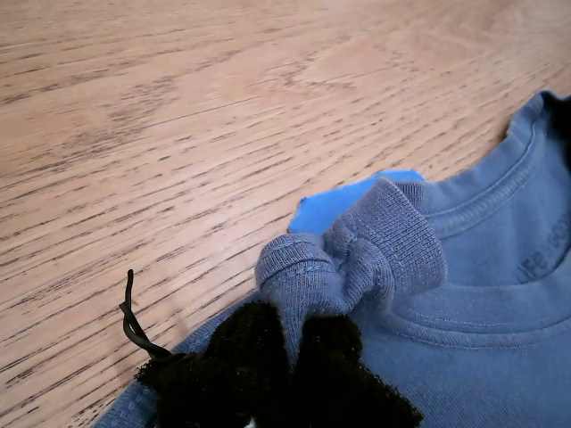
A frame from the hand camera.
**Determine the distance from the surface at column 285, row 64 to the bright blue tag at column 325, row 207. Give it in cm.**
8.8 centimeters.

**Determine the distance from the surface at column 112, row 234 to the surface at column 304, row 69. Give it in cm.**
12.5 centimeters.

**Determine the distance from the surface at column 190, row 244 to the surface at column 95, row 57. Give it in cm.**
10.3 centimeters.

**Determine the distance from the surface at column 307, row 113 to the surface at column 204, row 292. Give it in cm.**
9.6 centimeters.

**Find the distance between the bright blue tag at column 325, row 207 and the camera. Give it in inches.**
4.9 inches.

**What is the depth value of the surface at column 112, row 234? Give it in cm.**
10.3 centimeters.

